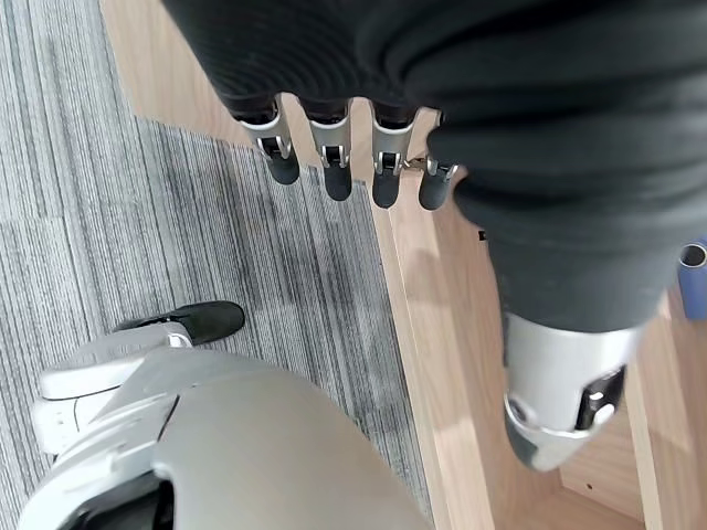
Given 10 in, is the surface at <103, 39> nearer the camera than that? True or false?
False.
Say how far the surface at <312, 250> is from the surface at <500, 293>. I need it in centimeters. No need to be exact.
The surface at <312, 250> and the surface at <500, 293> are 60 cm apart.
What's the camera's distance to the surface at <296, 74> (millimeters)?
From where the picture was taken, the surface at <296, 74> is about 75 mm away.
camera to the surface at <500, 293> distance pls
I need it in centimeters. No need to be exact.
The estimated depth of the surface at <500, 293> from the camera is 8 cm.
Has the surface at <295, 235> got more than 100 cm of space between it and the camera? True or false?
False.
